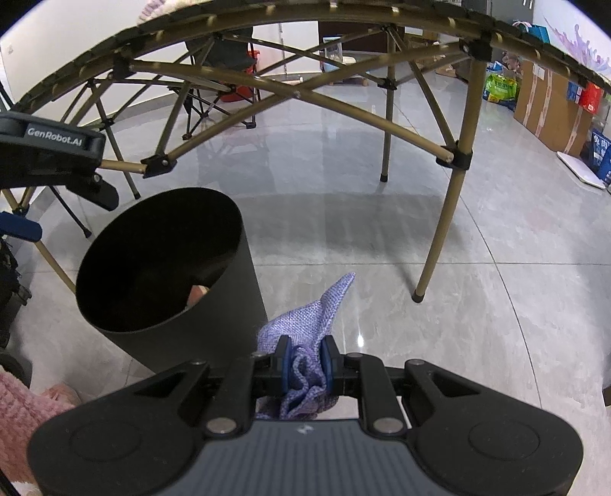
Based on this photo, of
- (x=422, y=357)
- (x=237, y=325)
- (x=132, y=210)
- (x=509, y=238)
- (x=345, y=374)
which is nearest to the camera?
(x=345, y=374)

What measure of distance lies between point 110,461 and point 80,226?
100.2 centimetres

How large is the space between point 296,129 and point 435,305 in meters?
0.909

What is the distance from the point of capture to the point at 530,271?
0.566 m

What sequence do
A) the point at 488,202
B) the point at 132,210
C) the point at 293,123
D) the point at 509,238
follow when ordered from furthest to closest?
the point at 293,123, the point at 488,202, the point at 509,238, the point at 132,210

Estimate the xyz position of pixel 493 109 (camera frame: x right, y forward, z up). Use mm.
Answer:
(1348, 1460, 1211)

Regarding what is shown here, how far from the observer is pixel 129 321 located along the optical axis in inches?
13.59

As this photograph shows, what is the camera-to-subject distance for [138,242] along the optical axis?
0.361m

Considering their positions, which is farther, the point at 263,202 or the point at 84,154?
the point at 263,202

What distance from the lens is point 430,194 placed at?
758mm

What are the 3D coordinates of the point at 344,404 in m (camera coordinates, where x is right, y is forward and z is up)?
(0.060, 0.422, -0.207)

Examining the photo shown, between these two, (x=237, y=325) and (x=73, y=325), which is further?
(x=73, y=325)

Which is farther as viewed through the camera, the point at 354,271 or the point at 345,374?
the point at 354,271

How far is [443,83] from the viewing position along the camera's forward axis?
186.6 cm

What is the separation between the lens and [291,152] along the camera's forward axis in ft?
3.071

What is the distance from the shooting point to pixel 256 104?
276mm

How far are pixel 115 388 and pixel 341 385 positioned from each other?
0.557 m

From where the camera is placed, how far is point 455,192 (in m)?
0.339

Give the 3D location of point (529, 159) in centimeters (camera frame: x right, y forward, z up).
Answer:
(108.1, 97.3, 56.9)

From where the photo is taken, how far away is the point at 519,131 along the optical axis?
47.88 inches

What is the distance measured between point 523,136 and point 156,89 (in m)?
2.481

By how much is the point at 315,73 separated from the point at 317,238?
1.538 metres

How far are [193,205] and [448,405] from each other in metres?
0.379
